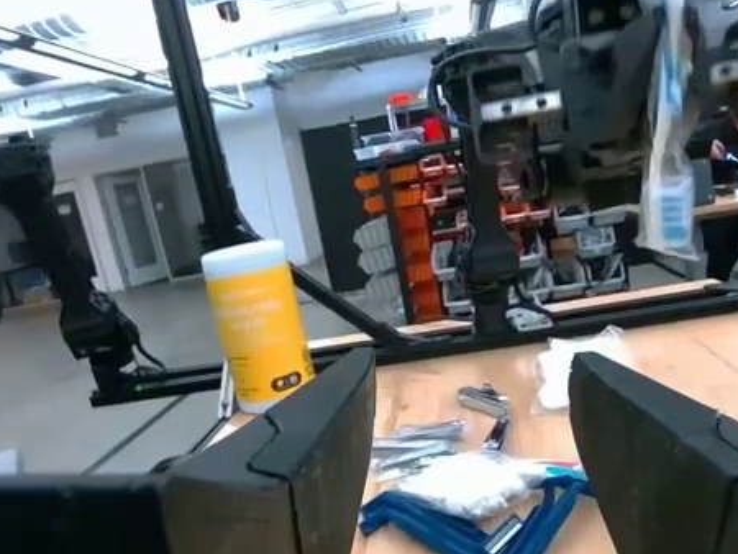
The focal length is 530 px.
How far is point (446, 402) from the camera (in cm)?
62.8
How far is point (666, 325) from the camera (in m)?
0.74
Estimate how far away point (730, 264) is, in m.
2.59
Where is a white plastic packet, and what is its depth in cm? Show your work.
Pixel: (471, 482)
Opposite edges: (396, 485), (535, 485)
Size in the image = 535 − 396 = 139 px
True size ≈ 11.5 cm
Depth = focal length × true size ÷ size in the image = 530 × 11.5 ÷ 139 = 43.8 cm
